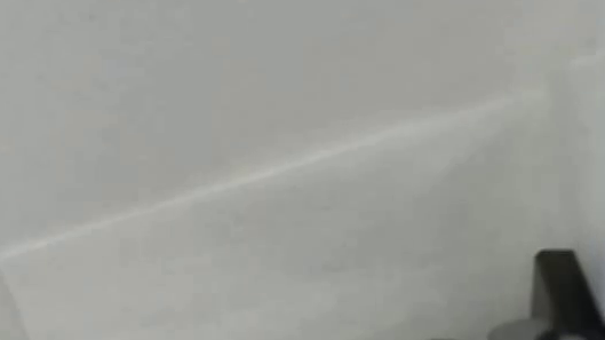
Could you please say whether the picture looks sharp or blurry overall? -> Blurry overall
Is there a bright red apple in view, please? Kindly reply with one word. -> No
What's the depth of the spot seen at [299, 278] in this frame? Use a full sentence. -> The distance from the camera to the spot seen at [299, 278] is 17.9 cm.
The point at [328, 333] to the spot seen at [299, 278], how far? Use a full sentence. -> The Euclidean distance from the point at [328, 333] to the spot seen at [299, 278] measures 1.4 cm.
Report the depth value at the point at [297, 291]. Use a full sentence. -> The point at [297, 291] has a depth from the camera of 18.0 cm.
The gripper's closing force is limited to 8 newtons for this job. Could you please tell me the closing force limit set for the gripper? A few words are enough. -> 8 newtons
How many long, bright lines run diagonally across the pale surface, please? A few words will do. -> Just one
